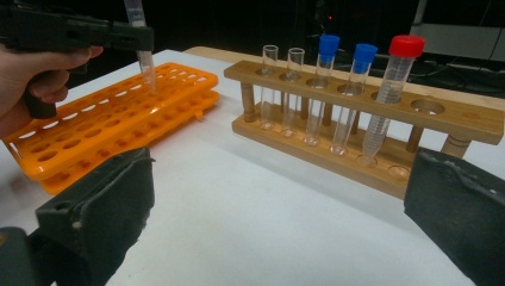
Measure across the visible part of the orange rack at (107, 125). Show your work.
Real size ≈ 24.2 cm
Opposite edges: (21, 169), (207, 71)
Size in pixels = √((207 − 21)² + (169 − 71)²) = 210 px
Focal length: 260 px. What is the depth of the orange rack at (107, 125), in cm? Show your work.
Distance = focal length × real size ÷ size in pixels = 260 × 24.2 ÷ 210 = 30.0 cm
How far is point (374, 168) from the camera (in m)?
0.246
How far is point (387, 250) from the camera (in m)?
0.197
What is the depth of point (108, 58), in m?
1.142
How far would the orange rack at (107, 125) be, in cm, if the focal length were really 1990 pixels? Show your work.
Distance = focal length × real size ÷ size in pixels = 1990 × 24.2 ÷ 210 = 229.3 cm
